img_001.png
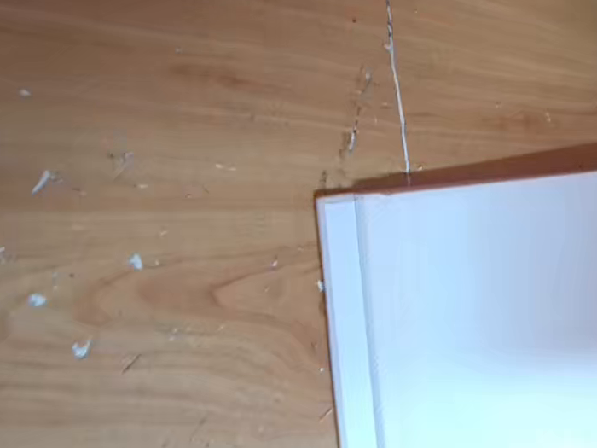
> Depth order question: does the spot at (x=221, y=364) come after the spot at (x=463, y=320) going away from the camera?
no
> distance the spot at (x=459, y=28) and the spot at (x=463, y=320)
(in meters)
0.120 metres
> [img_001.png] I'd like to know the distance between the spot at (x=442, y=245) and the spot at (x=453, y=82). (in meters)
0.068 metres
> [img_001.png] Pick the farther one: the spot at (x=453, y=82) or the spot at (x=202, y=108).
the spot at (x=453, y=82)
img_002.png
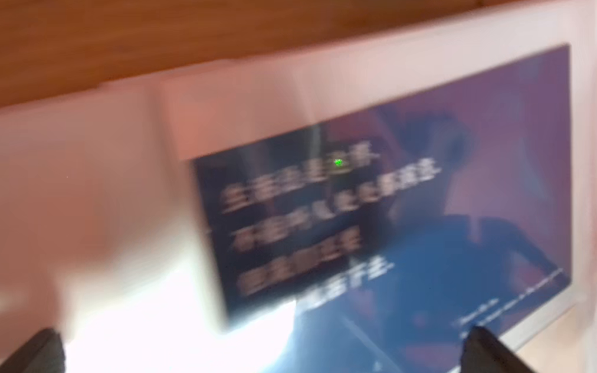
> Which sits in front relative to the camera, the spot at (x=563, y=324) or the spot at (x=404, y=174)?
the spot at (x=404, y=174)
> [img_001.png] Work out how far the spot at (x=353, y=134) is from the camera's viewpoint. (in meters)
0.223 metres
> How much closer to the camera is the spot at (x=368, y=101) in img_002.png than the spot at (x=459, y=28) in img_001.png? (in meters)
0.115 metres
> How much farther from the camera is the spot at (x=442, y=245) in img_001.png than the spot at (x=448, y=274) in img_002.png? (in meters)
0.069 metres
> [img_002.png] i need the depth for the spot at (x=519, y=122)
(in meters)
0.161 metres
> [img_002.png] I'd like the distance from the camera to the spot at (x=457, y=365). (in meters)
0.175 metres
